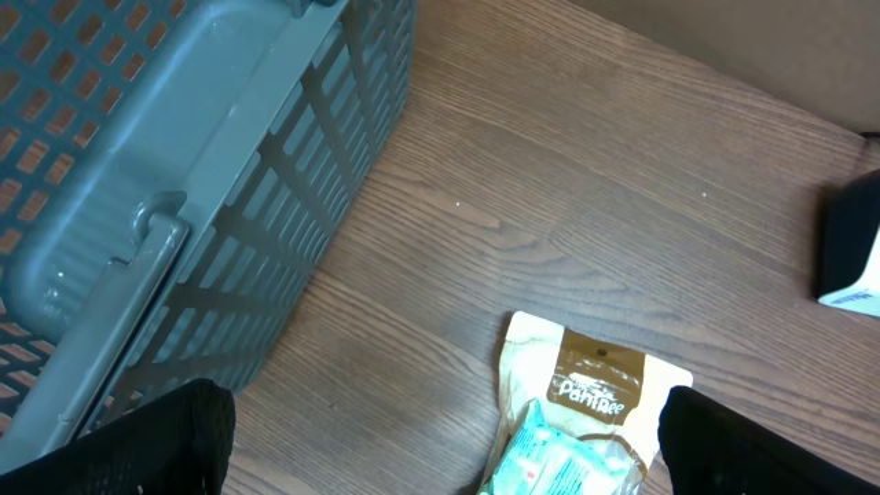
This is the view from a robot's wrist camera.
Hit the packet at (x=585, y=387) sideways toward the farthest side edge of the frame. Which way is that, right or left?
Left.
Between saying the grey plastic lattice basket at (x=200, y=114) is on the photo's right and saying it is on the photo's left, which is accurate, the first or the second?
The second.
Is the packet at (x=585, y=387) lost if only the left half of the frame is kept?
Yes.
